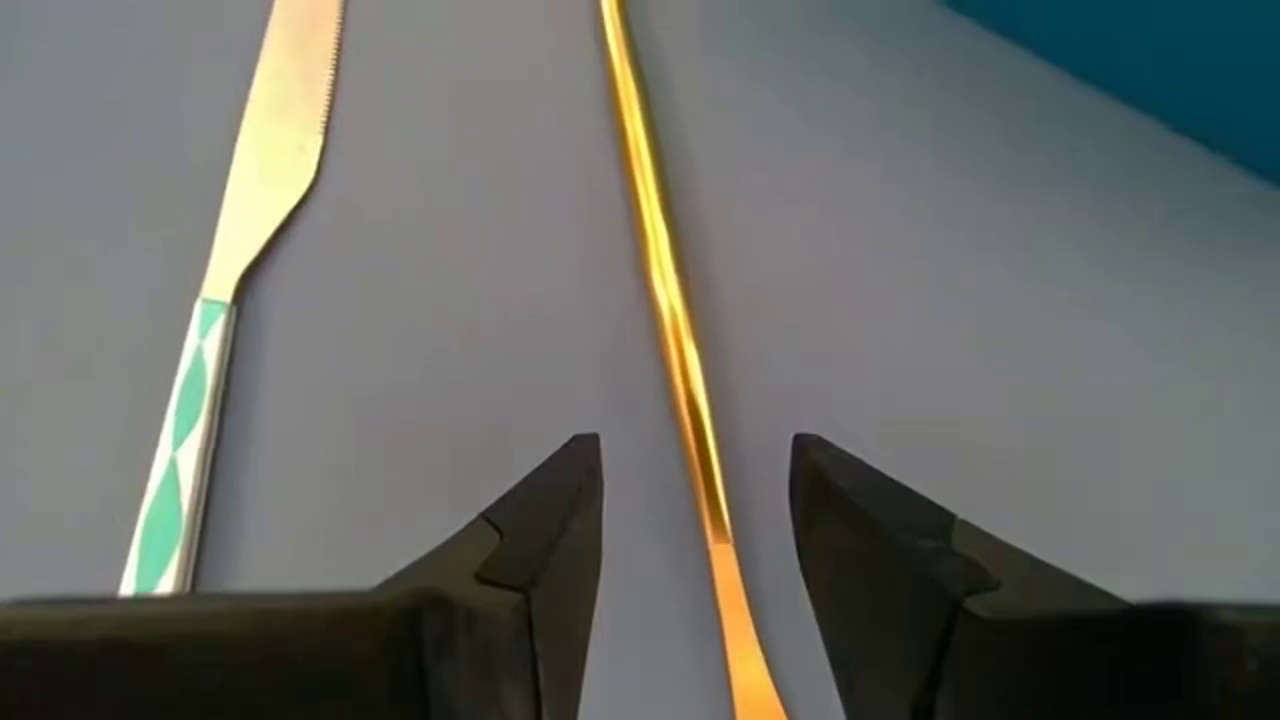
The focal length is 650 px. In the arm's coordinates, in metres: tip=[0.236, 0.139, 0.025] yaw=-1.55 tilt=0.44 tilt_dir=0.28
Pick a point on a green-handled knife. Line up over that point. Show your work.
Green-handled knife: at (217, 331)
Spot straight below the gripper: (700, 447)
Offset right in the picture: about -0.116 m
Offset up in the picture: about 0.027 m
Picture right, in the arm's axes = (cos(yaw), sin(yaw)) = (cos(-1.55), sin(-1.55)) = (0.021, -1.000)
Picture up, in the arm's axes = (-sin(yaw), cos(yaw)) = (1.000, 0.021)
Move = offset right * picture right + offset up * picture up = -0.116 * (0.021, -1.000) + 0.027 * (1.000, 0.021) = (0.025, 0.117) m
New position = tip + move = (0.236, 0.139) + (0.025, 0.117) = (0.261, 0.256) m
Length of the move = sqrt(0.025^2 + 0.117^2) = 0.120 m
Lined up before the move (within 0.02 m)? 0.120 >= 0.02, so no
